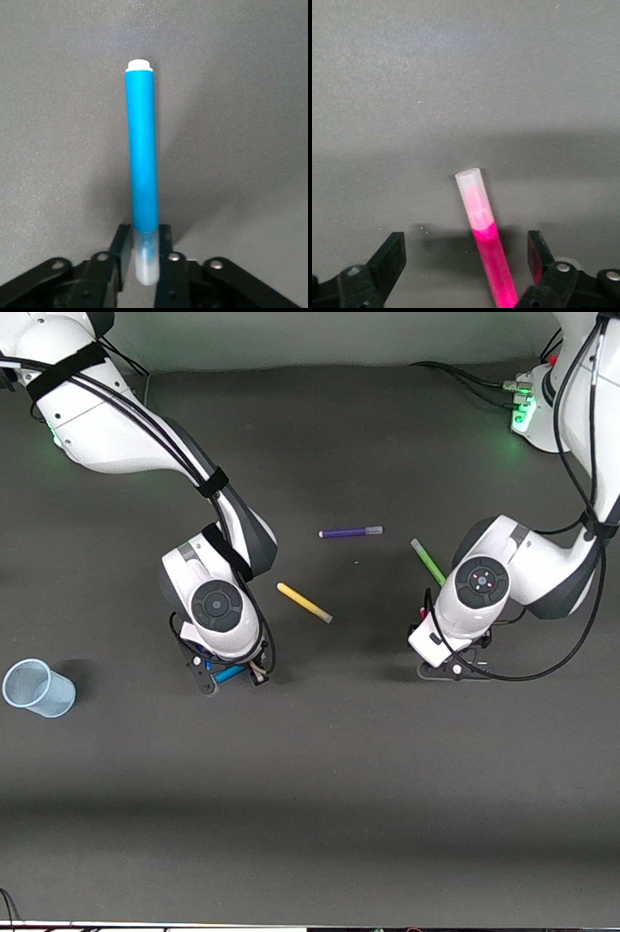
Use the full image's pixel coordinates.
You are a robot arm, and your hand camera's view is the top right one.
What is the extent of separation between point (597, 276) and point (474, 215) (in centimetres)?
7.4

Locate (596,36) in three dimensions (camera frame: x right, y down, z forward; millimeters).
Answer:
(73, -65, 133)

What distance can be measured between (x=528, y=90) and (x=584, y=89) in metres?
0.033

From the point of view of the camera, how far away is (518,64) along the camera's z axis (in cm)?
14.0

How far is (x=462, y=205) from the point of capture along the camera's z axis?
161mm

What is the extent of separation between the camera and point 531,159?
0.493 feet

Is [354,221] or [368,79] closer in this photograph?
[368,79]

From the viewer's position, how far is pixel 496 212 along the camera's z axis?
0.524 feet

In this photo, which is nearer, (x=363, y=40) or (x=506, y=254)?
(x=363, y=40)

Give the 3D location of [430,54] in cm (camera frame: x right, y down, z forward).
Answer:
(-2.0, -5.7, 14.3)

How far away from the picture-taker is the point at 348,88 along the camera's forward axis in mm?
152

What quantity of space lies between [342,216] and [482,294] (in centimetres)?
11.0

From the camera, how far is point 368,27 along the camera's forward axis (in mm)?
144

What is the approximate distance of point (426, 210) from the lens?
0.164 metres

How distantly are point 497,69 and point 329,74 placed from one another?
0.099 metres

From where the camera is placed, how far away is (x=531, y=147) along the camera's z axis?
149 mm
